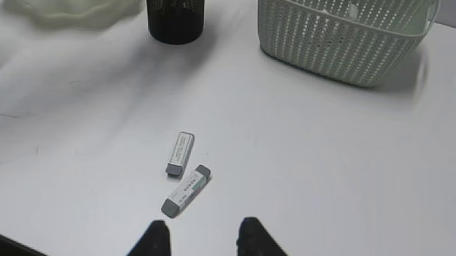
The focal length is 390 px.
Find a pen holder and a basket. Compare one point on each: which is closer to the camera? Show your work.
Pen holder: pixel (175, 13), depth ≈ 48.2 cm
Basket: pixel (348, 37), depth ≈ 43.0 cm
Depths: 43.0 < 48.2
Answer: basket
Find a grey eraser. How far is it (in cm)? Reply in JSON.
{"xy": [170, 208], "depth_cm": 36.1}
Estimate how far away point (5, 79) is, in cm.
45.1
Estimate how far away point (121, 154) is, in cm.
40.0
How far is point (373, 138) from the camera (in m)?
0.437
